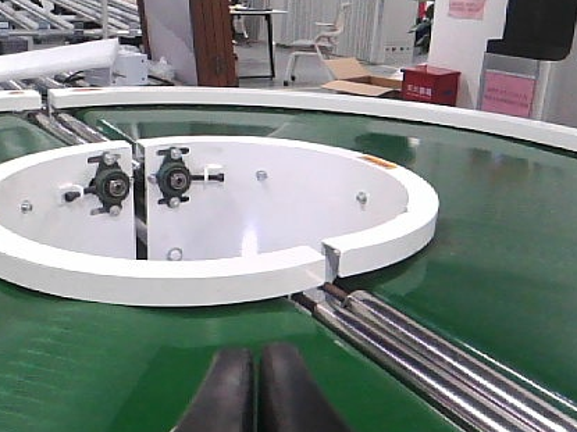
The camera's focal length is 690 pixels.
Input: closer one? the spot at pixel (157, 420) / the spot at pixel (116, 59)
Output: The spot at pixel (157, 420).
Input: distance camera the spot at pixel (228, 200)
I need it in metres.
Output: 1.22 m.
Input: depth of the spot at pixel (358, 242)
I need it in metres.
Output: 0.76 m.
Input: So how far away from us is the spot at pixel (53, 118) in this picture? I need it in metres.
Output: 1.49 m.
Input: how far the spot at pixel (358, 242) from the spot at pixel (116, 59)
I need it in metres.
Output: 1.47 m.
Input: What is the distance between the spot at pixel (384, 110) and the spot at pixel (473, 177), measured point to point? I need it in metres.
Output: 0.52 m.
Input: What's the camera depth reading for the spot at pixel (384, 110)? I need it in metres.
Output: 1.69 m.
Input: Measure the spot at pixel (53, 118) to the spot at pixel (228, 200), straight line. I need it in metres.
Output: 0.53 m.
